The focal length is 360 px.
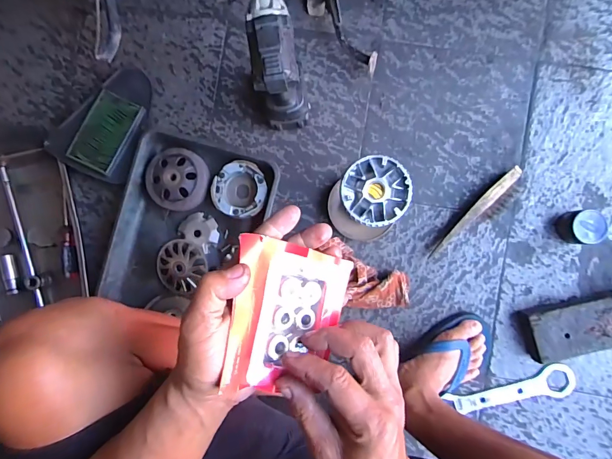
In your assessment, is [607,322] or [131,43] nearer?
[607,322]

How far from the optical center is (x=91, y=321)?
1.101 ft

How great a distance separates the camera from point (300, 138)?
0.695 meters

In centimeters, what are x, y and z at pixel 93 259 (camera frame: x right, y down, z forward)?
(-41.2, 5.9, 69.6)

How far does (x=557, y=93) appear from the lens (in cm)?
66.9

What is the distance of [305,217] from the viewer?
69.8cm

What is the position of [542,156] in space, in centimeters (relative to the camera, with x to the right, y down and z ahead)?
(43.9, -13.5, 66.7)

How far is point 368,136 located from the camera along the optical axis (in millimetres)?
690

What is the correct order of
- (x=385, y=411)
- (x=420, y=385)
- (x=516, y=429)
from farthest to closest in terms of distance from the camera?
(x=516, y=429) > (x=420, y=385) > (x=385, y=411)

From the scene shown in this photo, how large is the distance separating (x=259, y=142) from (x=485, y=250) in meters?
0.478

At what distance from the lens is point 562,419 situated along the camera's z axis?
659 millimetres

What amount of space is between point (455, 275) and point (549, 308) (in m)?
0.166

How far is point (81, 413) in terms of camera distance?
0.999 ft

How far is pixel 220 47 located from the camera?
70.4 cm

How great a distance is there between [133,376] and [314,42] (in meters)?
0.635

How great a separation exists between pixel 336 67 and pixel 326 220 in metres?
0.295

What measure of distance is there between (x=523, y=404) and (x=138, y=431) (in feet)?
2.217

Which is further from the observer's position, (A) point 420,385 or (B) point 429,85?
(B) point 429,85

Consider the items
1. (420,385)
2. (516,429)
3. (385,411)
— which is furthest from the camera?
(516,429)

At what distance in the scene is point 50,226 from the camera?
0.708 m

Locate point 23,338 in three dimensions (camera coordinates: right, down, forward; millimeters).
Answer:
(-230, 89, 293)

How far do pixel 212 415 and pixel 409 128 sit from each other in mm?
590

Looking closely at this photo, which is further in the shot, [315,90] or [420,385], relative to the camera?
[315,90]
